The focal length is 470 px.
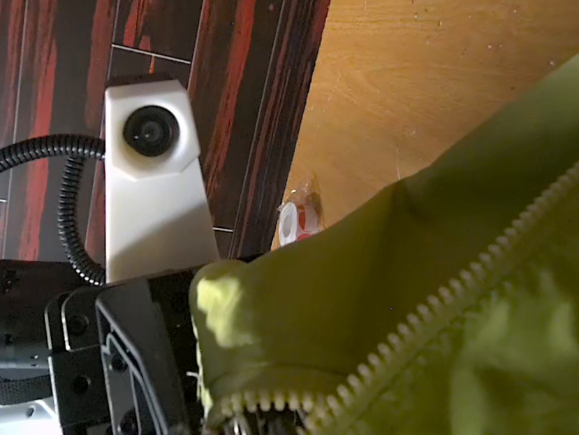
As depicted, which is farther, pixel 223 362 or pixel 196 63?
pixel 196 63

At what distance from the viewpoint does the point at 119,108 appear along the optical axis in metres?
0.165

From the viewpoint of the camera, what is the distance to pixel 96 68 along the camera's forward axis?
23.61 inches

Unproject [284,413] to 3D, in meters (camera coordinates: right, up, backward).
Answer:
(-0.002, -0.044, -0.118)

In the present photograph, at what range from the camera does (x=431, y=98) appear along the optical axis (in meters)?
0.400

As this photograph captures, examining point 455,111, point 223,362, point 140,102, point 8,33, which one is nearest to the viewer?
point 223,362

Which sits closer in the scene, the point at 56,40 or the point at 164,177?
the point at 164,177

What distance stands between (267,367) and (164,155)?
0.304ft

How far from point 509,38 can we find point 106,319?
30.9cm

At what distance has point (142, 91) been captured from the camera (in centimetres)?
16.8

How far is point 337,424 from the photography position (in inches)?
4.71

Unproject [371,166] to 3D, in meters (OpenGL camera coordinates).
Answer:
(0.077, 0.049, -0.472)

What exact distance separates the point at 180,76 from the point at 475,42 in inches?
16.15

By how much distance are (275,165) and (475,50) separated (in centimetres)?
41.2

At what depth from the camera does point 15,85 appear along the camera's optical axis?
0.570 m

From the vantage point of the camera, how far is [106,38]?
0.591 m

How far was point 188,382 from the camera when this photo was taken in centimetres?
15.8

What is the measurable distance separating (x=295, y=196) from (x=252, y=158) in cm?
14.8

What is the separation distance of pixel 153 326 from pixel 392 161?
1.074 ft

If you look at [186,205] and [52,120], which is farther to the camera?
[52,120]

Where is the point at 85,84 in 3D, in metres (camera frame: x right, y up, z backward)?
(-0.282, 0.173, -0.601)

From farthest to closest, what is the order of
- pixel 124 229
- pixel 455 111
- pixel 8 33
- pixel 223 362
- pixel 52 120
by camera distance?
pixel 52 120
pixel 8 33
pixel 455 111
pixel 124 229
pixel 223 362

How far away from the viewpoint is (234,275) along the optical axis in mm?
140
